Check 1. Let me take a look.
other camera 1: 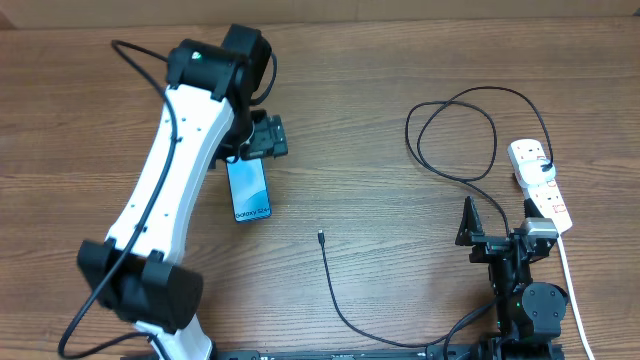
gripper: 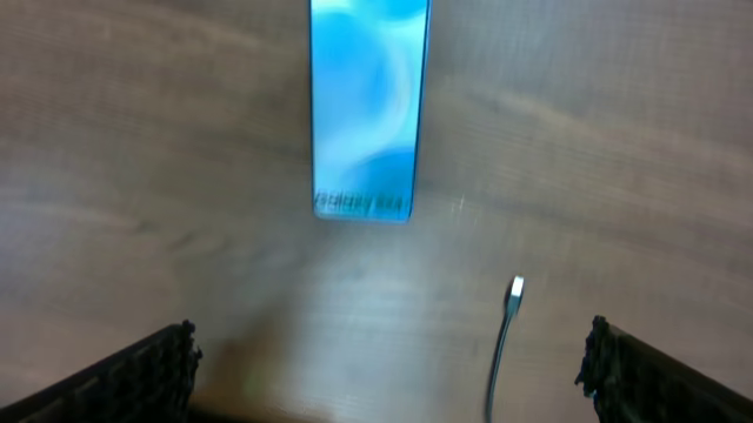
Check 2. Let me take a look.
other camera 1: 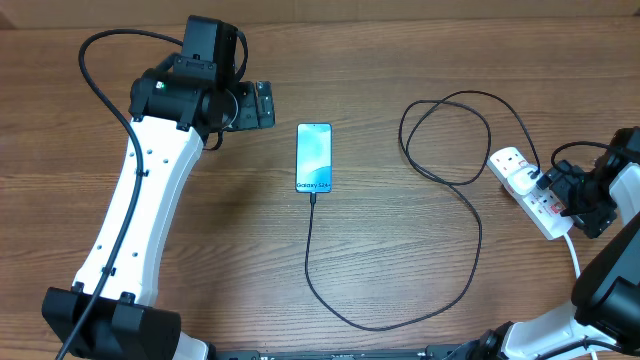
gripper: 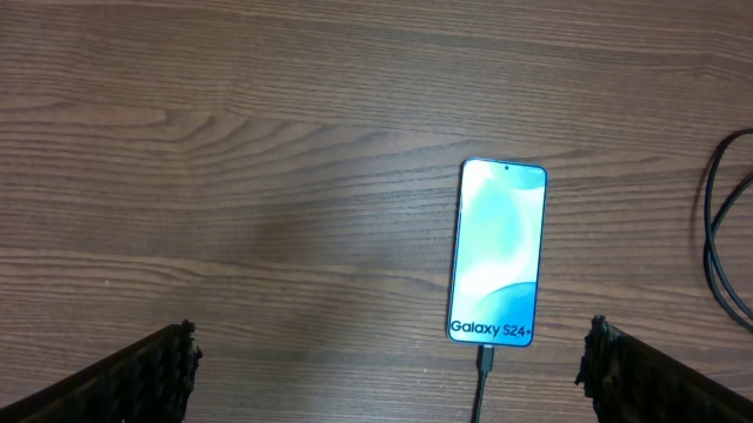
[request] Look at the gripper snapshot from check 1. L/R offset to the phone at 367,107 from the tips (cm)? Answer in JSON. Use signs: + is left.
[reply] {"left_cm": 0.6}
